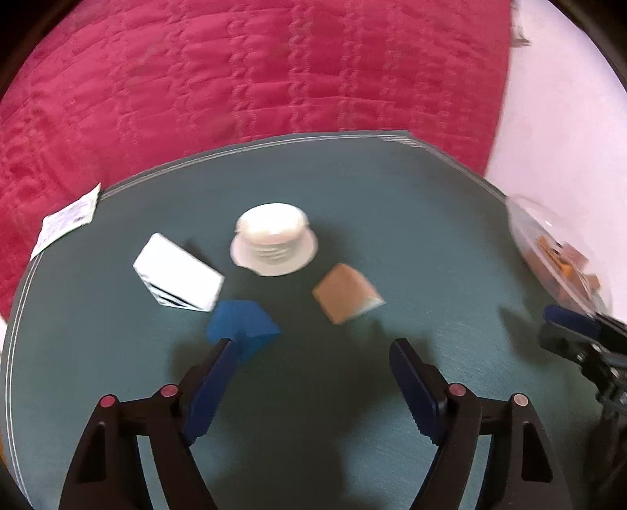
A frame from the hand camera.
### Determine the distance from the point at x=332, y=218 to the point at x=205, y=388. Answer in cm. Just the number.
18.3

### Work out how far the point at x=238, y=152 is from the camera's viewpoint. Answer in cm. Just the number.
32.9

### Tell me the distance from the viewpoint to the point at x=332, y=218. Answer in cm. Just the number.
22.1

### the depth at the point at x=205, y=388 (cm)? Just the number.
7.5

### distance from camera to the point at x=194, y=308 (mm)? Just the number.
147

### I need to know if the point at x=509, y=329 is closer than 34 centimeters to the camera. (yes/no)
Yes

